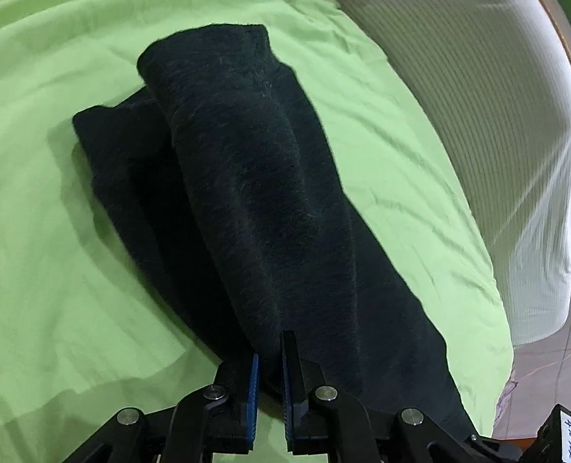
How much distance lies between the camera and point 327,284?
6.26 inches

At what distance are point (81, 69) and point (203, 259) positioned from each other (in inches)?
5.50

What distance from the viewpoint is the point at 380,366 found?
210 mm

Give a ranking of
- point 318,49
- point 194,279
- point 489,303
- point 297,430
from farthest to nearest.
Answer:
1. point 489,303
2. point 318,49
3. point 194,279
4. point 297,430

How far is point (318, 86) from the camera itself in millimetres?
264

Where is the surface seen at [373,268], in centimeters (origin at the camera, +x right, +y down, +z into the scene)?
(7.4, 3.0, 22.7)

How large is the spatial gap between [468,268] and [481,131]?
0.939 feet

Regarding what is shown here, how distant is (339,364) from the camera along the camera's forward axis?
16.7 centimetres

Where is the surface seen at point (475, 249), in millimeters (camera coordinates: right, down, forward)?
(442, 28, 540)

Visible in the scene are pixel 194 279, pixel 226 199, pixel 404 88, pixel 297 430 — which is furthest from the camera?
pixel 404 88

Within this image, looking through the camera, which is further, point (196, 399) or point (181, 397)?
point (181, 397)

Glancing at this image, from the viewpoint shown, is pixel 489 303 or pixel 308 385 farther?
pixel 489 303

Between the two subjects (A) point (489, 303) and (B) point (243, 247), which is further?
(A) point (489, 303)

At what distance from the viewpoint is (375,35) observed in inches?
15.51

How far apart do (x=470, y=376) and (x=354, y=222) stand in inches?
17.98

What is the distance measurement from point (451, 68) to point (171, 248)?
521mm

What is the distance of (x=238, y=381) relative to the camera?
0.077 m

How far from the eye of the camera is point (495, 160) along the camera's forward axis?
1.348 ft

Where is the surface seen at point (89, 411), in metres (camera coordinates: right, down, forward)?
(-0.081, 0.072, 0.076)

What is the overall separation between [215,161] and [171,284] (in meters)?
0.060

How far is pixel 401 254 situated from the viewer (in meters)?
0.300

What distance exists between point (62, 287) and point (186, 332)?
6.1cm

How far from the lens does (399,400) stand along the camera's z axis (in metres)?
0.225
